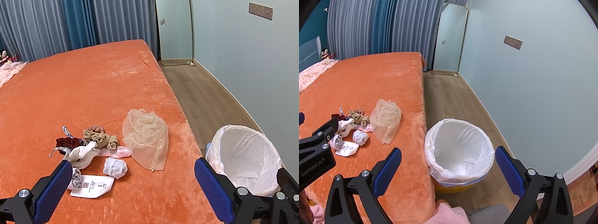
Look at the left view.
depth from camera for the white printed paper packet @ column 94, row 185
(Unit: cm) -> 35.8 cm, roughly.
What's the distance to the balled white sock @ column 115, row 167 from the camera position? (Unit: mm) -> It's roughly 363 mm from the lens.
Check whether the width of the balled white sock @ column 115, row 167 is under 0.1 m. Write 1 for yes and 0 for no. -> 1
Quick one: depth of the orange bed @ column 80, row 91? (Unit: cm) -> That's 76.0 cm.
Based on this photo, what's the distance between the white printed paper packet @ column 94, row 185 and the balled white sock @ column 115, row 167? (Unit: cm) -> Somewhere around 7.5 cm.
